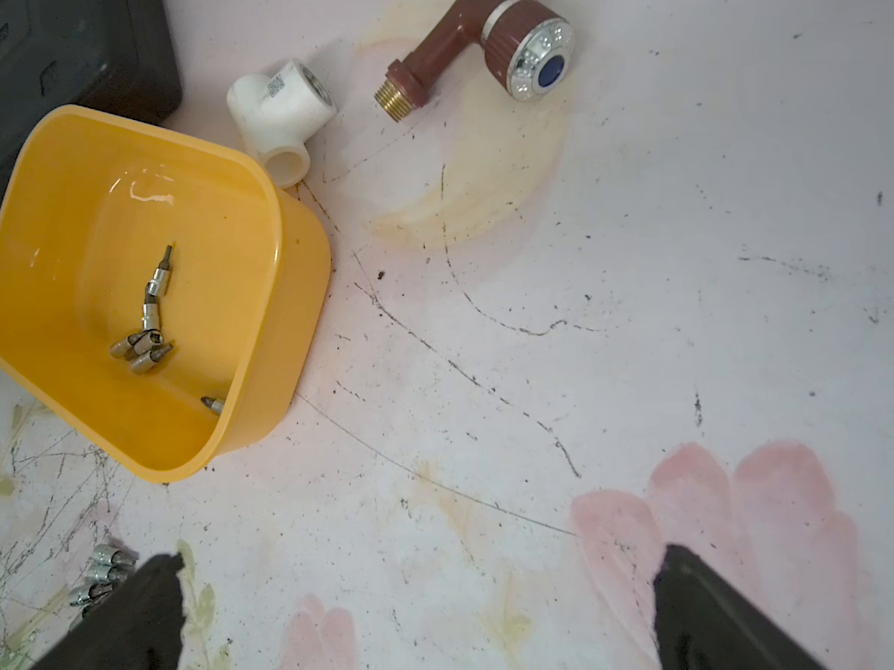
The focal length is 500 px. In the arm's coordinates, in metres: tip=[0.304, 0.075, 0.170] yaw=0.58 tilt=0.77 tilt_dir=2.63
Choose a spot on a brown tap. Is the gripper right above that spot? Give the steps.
Brown tap: at (517, 29)
Going straight down, the gripper lands at: (553, 472)
Gap right in the picture ≈ 0.000 m
Gap up in the picture ≈ 0.186 m
Picture right, in the arm's axes = (cos(yaw), sin(yaw)) = (cos(0.58), sin(0.58)) = (0.836, 0.548)
Picture up, in the arm's axes = (-sin(yaw), cos(yaw)) = (-0.548, 0.836)
Move = gap right × picture right + gap up × picture up = 0.000 × (0.836, 0.548) + 0.186 × (-0.548, 0.836) = (-0.102, 0.155) m
Goal = tip + move = (0.304, 0.075) + (-0.102, 0.155) = (0.202, 0.230) m
Distance to move = √((-0.102)² + 0.155²) = 0.186 m
Lined up (within 0.02 m)? 0.186 ≥ 0.02, so no
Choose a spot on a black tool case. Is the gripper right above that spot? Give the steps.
Black tool case: at (67, 35)
Going straight down, the gripper lands at: (553, 472)
Gap right in the picture ≈ -0.296 m
Gap up in the picture ≈ 0.253 m
Picture right, in the arm's axes = (cos(yaw), sin(yaw)) = (cos(0.58), sin(0.58)) = (0.836, 0.548)
Picture up, in the arm's axes = (-sin(yaw), cos(yaw)) = (-0.548, 0.836)
Move = gap right × picture right + gap up × picture up = -0.296 × (0.836, 0.548) + 0.253 × (-0.548, 0.836) = (-0.386, 0.049) m
Goal = tip + move = (0.304, 0.075) + (-0.386, 0.049) = (-0.082, 0.124) m
Distance to move = √((-0.386)² + 0.049²) = 0.389 m
Lined up (within 0.02 m)? 0.389 ≥ 0.02, so no
